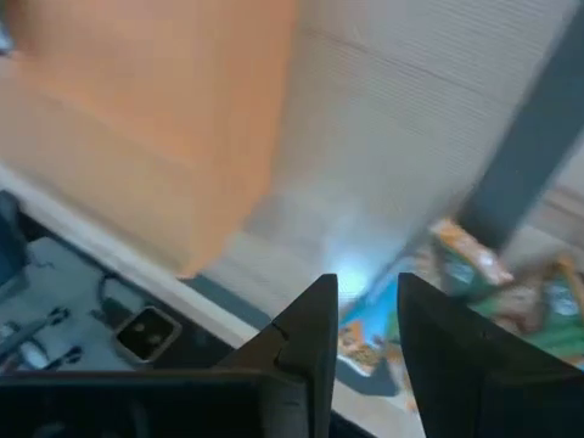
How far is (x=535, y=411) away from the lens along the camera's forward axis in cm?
4.3

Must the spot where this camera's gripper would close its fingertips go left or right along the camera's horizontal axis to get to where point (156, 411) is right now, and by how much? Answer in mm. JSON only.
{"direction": "left", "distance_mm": 34}

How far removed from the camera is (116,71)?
24.6 cm

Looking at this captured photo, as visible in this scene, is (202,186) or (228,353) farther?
(228,353)

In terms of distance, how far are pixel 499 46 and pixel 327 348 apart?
124 mm

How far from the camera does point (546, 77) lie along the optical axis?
13.1 cm

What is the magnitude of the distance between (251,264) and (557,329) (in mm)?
185

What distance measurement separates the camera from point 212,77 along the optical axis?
21.0 cm

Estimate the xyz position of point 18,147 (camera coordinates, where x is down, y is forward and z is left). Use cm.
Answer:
(-6.2, 36.4, 23.5)

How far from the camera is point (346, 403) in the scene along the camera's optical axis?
0.306m

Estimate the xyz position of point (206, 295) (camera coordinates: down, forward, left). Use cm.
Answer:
(6.2, 32.8, 6.8)

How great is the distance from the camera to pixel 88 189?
33.7 cm

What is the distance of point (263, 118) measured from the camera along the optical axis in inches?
8.13

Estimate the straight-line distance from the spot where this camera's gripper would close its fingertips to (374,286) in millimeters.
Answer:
124

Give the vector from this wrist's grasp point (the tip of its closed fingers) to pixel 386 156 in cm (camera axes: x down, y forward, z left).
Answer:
(-4.8, 7.3, -2.3)

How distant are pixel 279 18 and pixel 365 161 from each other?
0.242 feet

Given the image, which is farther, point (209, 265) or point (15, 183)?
point (15, 183)

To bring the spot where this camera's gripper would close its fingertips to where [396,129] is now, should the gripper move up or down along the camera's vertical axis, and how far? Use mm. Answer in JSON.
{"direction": "up", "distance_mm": 59}

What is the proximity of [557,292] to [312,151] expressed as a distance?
128 mm

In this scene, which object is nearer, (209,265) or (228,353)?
(209,265)

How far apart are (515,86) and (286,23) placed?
9.8cm

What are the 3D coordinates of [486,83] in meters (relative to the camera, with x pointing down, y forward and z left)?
(-0.051, 0.143, -0.074)

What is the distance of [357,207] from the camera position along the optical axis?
205 mm

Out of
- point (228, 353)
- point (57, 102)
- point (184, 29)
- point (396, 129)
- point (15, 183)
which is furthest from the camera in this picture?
point (15, 183)

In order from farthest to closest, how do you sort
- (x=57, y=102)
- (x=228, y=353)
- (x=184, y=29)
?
1. (x=228, y=353)
2. (x=57, y=102)
3. (x=184, y=29)

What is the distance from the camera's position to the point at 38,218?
42.0 centimetres
